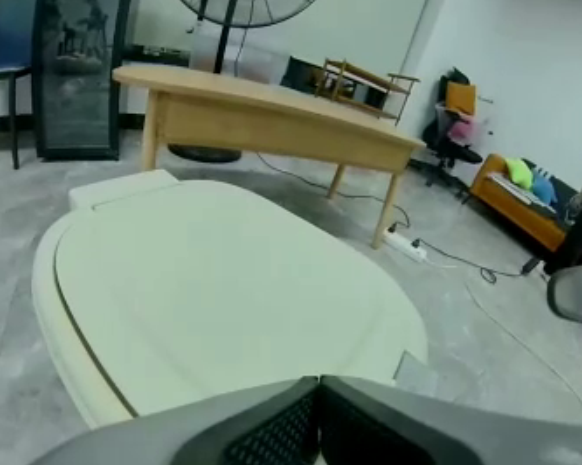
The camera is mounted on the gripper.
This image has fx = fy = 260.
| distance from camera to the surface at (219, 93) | 493 mm |
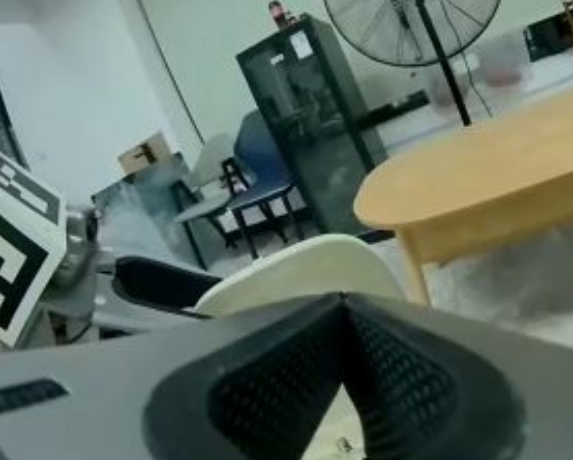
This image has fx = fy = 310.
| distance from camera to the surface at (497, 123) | 731 mm |
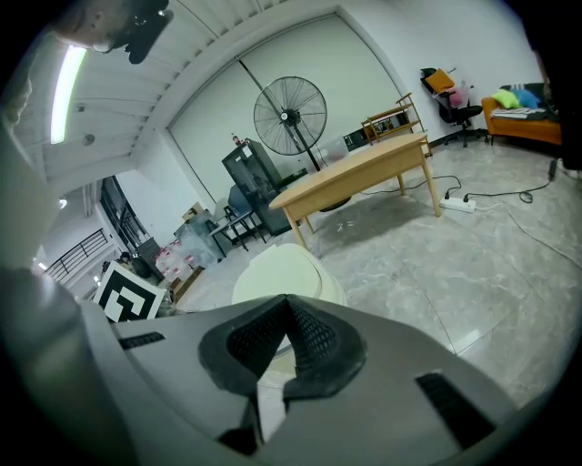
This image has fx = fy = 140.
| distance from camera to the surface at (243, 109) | 1574 mm |
